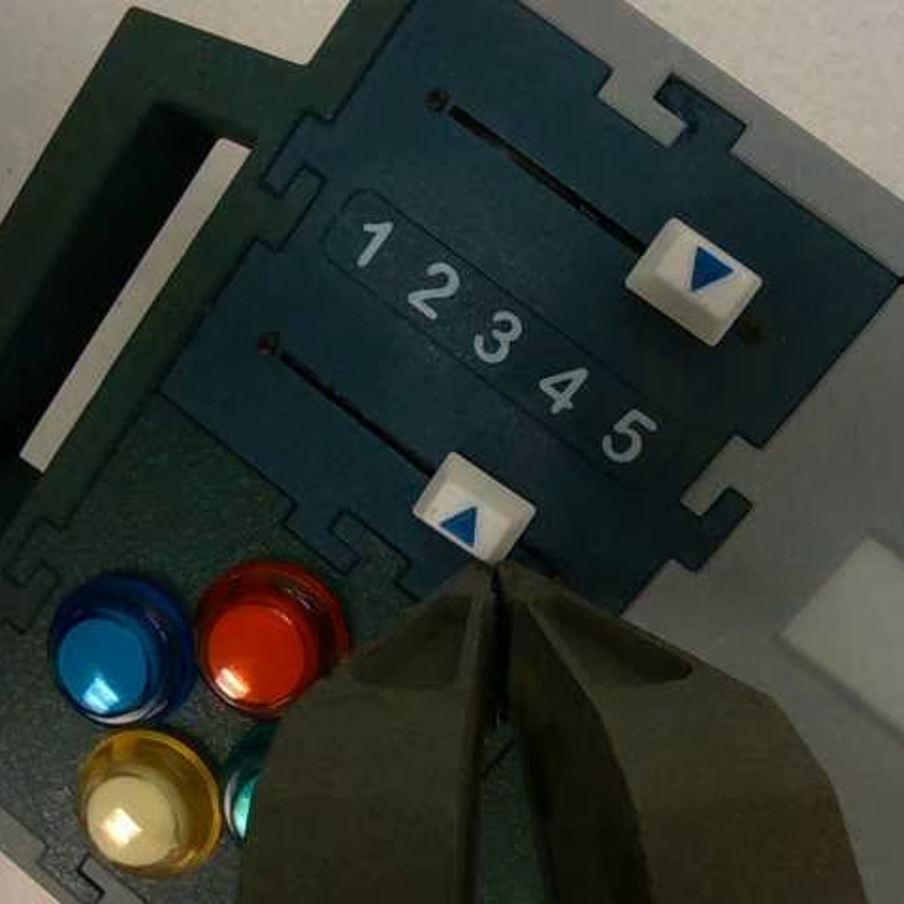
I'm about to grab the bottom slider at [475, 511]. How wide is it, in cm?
1.4 cm or so.
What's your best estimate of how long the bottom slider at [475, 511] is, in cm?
About 1.9 cm.
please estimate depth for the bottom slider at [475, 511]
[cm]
Maybe 14.3 cm.
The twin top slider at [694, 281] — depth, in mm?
About 127 mm from the camera.
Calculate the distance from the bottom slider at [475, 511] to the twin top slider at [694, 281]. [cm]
Estimated: 5.3 cm.
